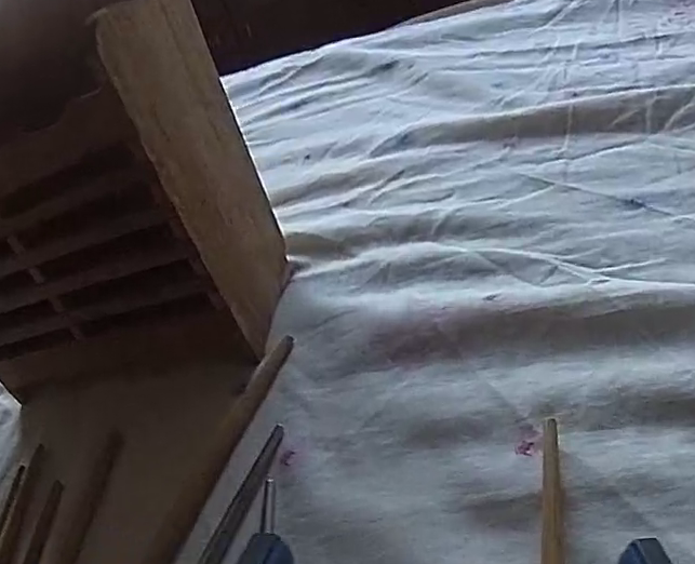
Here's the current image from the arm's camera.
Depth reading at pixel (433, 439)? 192 mm.
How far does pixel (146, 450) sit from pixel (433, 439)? 111 mm.
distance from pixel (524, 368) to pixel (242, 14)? 1253 mm.
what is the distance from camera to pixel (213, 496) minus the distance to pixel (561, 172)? -77 mm.
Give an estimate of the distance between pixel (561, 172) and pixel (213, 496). 197 mm.
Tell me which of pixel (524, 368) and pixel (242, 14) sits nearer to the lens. Pixel (524, 368).
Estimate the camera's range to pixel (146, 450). 234 mm.
